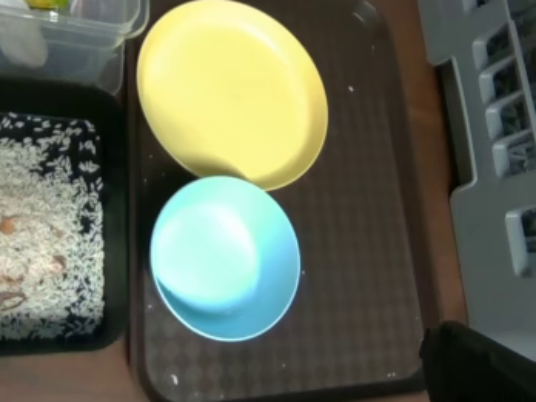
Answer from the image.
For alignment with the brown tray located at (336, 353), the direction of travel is right.
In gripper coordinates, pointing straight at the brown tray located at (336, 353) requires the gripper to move down.
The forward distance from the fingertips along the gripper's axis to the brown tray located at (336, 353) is 245 millimeters.
